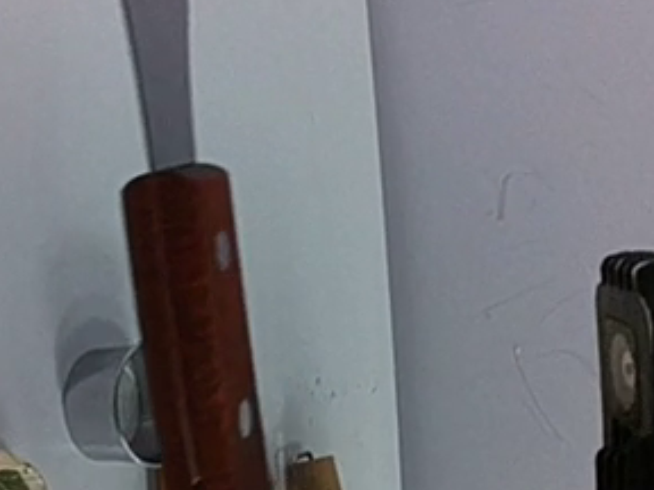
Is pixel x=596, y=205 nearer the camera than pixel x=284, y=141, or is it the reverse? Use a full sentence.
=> Between pixel x=596, y=205 and pixel x=284, y=141, the lens is nearest to pixel x=284, y=141.
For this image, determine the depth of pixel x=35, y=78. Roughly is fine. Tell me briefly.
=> The picture puts pixel x=35, y=78 at a depth of 0.35 metres.
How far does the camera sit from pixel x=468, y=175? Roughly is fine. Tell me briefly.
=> The distance between the lens and pixel x=468, y=175 is 0.73 metres.
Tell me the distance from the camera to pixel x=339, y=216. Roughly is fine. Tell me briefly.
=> The range from the camera to pixel x=339, y=216 is 0.64 metres.
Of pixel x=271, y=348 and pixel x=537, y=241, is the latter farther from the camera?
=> yes
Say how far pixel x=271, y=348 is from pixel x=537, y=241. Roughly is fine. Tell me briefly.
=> The Euclidean distance from pixel x=271, y=348 to pixel x=537, y=241 measures 0.30 metres.
